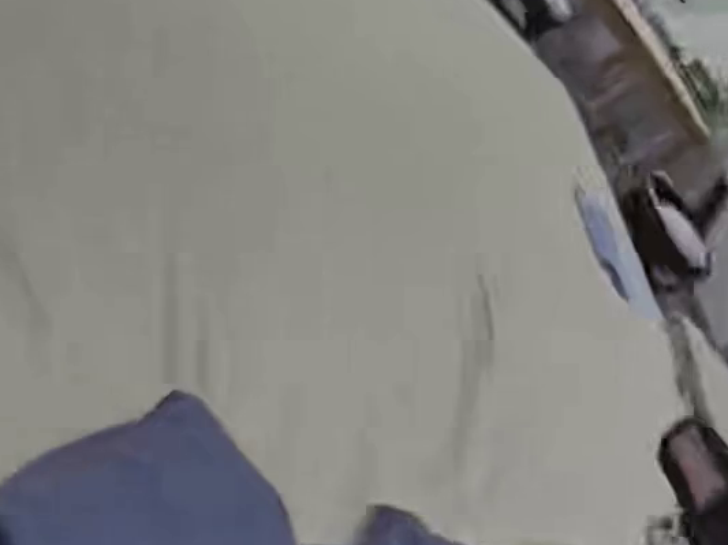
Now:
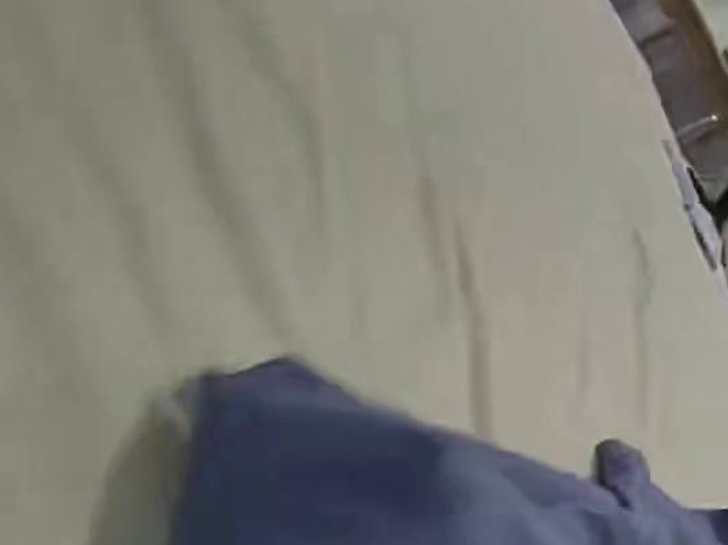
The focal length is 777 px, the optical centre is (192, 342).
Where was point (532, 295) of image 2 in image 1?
[289, 388]
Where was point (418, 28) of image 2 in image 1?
[188, 173]
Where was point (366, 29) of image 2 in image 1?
[118, 195]
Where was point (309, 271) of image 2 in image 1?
[18, 412]
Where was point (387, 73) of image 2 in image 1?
[134, 230]
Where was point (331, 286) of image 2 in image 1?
[39, 419]
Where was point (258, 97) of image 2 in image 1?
out of view
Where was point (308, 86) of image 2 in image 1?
[38, 268]
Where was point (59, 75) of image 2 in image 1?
out of view
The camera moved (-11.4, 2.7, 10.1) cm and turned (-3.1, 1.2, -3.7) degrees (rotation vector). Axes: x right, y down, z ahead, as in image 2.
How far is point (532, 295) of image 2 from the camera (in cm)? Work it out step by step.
Match in image 1: (289, 388)
Lens distortion: too large to triangulate
Depth ~ 34.3 cm
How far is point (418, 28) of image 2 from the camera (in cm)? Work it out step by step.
Match in image 1: (188, 173)
Lens distortion: too large to triangulate
Depth ~ 34.9 cm
